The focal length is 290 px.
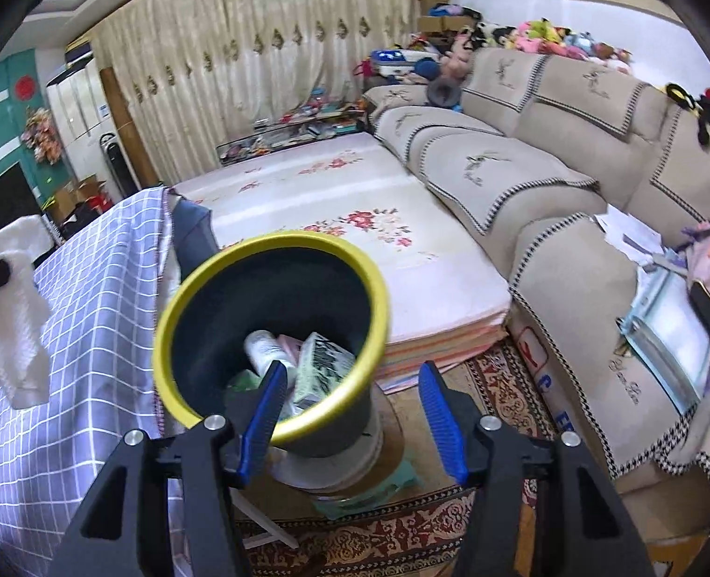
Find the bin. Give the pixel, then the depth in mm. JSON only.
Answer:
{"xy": [168, 327], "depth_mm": 246}

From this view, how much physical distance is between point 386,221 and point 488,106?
1051 millimetres

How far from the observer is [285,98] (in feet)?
7.132

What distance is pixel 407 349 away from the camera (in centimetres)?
78.0

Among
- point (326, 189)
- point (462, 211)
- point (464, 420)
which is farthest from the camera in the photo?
point (326, 189)

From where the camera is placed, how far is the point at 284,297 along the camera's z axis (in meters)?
0.357

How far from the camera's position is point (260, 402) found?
0.280ft

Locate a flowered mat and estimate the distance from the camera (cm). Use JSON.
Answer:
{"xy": [355, 233], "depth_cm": 111.3}

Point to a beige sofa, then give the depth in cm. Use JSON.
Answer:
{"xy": [565, 200], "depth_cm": 67.2}

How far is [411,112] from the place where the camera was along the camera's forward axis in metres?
1.399

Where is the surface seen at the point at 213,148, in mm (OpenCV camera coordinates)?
(-1335, -1337, 2258)

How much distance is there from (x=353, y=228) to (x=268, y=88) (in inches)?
78.92

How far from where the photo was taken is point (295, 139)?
6.898ft

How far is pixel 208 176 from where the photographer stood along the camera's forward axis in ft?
6.698

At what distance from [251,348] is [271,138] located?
230.4 cm

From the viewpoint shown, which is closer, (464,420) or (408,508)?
(464,420)

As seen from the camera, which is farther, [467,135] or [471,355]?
[467,135]

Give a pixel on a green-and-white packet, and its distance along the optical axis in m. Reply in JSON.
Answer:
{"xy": [322, 369], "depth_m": 0.335}

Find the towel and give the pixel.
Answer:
(19, 317)

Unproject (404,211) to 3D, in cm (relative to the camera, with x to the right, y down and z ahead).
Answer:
(21.1, -32.8, 118.7)

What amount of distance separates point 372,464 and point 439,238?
835 mm

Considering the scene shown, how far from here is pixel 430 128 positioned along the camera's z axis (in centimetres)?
120.7

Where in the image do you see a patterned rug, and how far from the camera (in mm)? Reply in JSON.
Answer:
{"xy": [402, 527], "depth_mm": 554}
